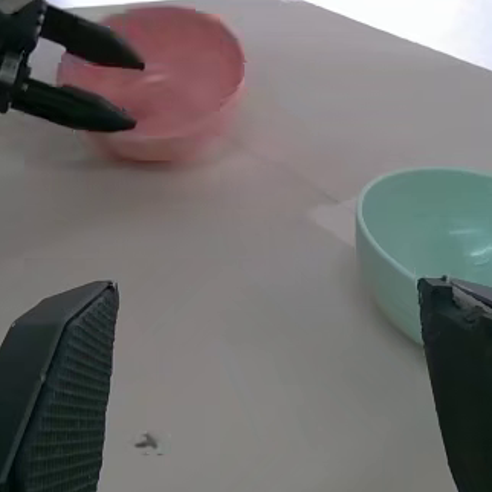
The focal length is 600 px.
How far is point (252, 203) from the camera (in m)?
0.388
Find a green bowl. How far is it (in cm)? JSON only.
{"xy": [428, 222], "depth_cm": 34.2}
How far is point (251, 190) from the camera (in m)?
0.402
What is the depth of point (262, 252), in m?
0.345
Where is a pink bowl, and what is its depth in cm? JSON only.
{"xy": [178, 100], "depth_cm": 46.4}
